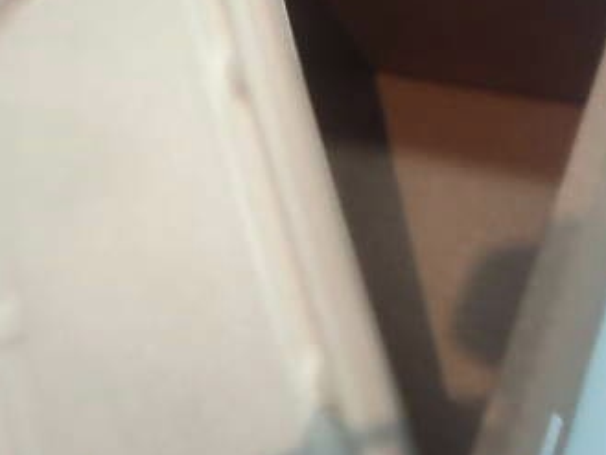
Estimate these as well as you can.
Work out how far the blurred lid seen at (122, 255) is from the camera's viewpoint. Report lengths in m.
It's roughly 0.199 m from the lens.

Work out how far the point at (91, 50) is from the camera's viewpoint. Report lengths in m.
It's roughly 0.205 m from the lens.

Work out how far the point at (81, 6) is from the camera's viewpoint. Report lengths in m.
It's roughly 0.206 m from the lens.

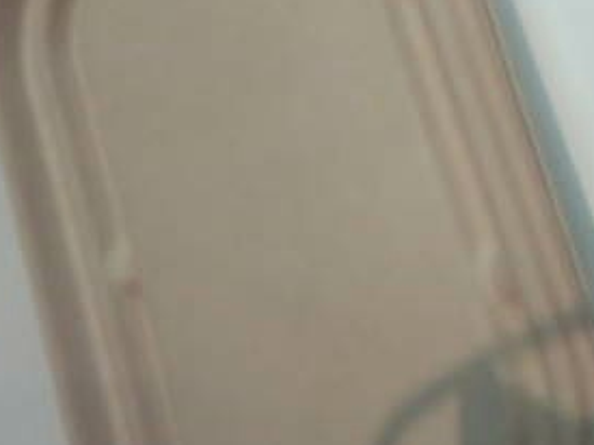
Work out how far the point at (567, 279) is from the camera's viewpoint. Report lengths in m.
It's roughly 0.171 m from the lens.

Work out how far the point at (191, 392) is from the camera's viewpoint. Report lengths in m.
It's roughly 0.227 m from the lens.

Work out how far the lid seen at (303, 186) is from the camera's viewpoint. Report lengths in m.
It's roughly 0.213 m from the lens.

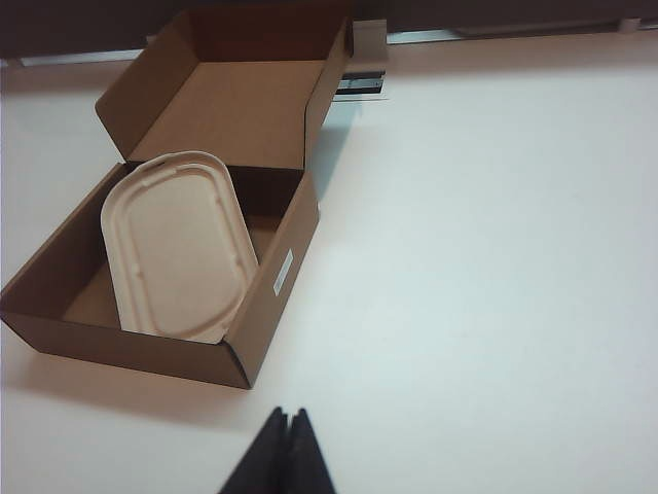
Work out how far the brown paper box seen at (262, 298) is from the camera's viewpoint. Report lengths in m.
It's roughly 0.343 m from the lens.

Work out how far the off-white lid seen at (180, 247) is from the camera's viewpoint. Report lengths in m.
It's roughly 0.407 m from the lens.

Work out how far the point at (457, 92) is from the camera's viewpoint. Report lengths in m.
It's roughly 0.586 m from the lens.

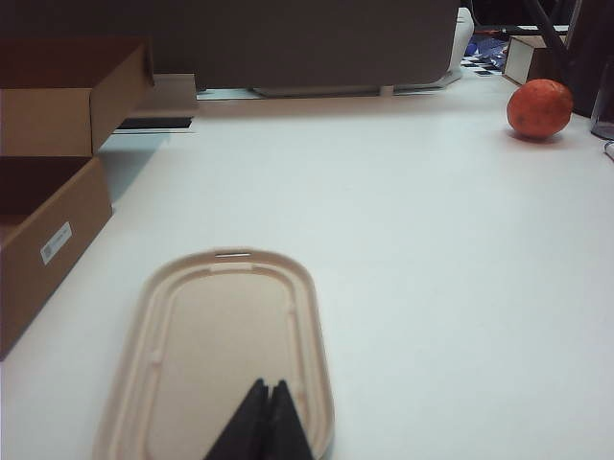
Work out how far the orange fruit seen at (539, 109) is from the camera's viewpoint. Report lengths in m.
It's roughly 0.562 m from the lens.

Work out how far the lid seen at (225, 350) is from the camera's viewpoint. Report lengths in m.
It's roughly 0.283 m from the lens.

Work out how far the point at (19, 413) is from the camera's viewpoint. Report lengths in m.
It's roughly 0.248 m from the lens.

